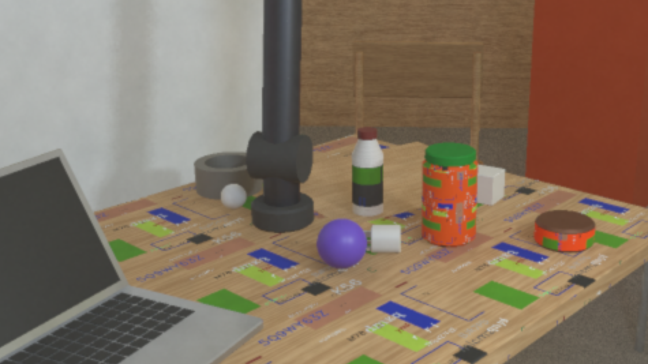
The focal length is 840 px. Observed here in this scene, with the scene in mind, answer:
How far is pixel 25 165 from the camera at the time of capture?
1.02 m

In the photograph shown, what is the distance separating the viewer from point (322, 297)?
3.454 feet

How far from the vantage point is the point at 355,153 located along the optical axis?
50.69 inches

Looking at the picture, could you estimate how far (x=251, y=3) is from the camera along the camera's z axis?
67.75 inches

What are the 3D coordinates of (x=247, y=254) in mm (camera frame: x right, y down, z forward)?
(-105, 100, 1186)

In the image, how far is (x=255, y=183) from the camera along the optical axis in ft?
4.63

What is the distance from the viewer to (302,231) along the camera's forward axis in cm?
125.9

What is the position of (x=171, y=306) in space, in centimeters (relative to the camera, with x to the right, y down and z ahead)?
(-17.9, 14.6, 102.0)

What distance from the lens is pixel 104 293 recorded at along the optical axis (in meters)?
1.05

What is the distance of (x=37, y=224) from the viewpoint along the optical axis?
100.9 centimetres

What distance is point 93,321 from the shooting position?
992mm
